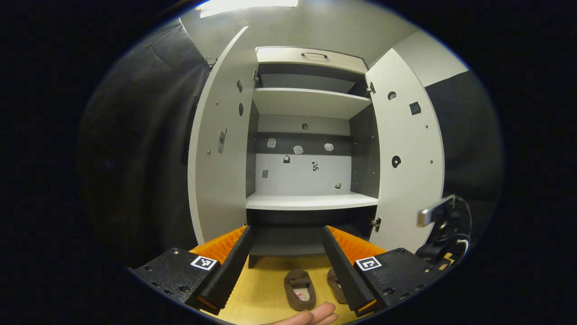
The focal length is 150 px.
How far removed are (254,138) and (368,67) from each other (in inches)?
26.53

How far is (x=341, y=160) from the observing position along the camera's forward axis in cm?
71.7

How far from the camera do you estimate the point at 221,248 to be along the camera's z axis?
92 mm

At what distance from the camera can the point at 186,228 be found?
567 millimetres

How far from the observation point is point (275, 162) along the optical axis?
0.709m

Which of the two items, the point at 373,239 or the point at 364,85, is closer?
the point at 373,239

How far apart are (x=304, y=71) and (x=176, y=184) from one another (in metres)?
0.884

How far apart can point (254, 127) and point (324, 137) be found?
0.352 m

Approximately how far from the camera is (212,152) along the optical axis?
215 mm

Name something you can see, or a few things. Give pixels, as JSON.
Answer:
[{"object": "floor", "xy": [265, 289]}]

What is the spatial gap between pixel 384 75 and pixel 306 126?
1.560 ft

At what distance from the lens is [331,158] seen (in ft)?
2.347

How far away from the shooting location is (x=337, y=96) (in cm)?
48.1

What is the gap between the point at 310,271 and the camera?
0.400m

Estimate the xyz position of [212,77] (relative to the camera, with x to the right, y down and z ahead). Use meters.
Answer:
(-0.126, -0.163, 0.169)

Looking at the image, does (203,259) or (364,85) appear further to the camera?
(364,85)

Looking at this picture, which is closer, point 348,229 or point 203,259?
point 203,259

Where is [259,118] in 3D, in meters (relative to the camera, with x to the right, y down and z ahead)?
(-0.154, -0.280, 0.704)
